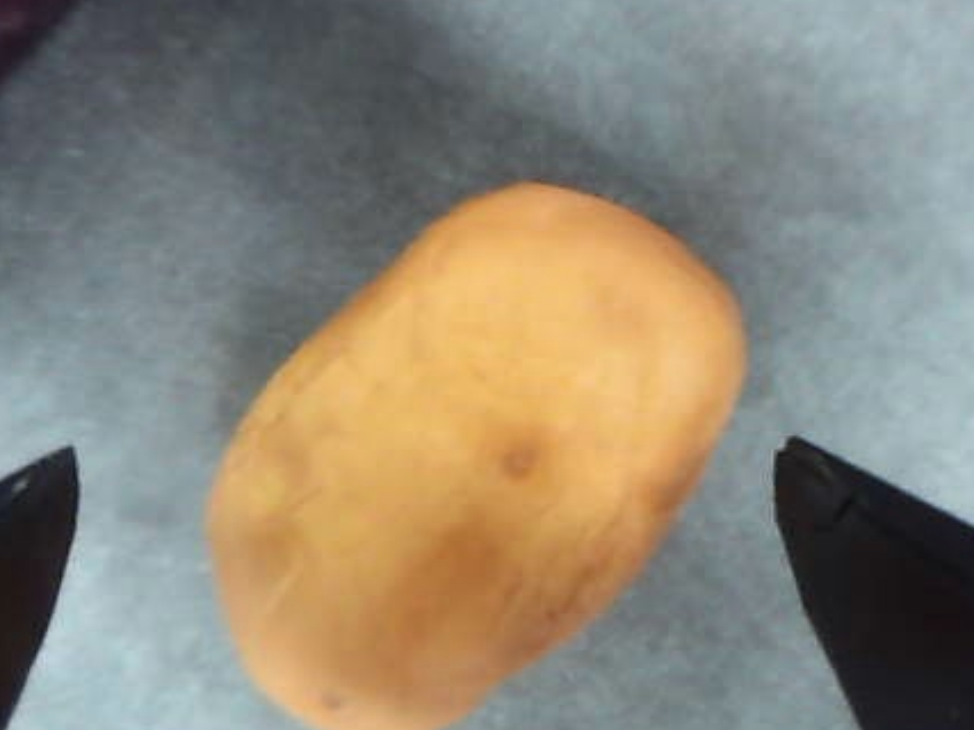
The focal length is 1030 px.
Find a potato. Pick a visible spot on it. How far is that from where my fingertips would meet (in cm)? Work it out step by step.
Where the fingertips would meet: pixel (429, 478), depth ≈ 13.3 cm
Potato: pixel (482, 455), depth ≈ 13.2 cm
Forward = object depth - fingertip depth = 13.2 - 13.3 = -0.1 cm
Right of the fingertips ≈ 0.7 cm
Down from the fingertips ≈ -0.3 cm
Total distance = √(forward² + right² + down²) = √((-0.1)² + 0.7² + (-0.3)²) = 0.8 cm
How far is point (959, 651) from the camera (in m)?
0.096
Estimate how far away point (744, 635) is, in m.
0.184
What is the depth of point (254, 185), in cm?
19.4
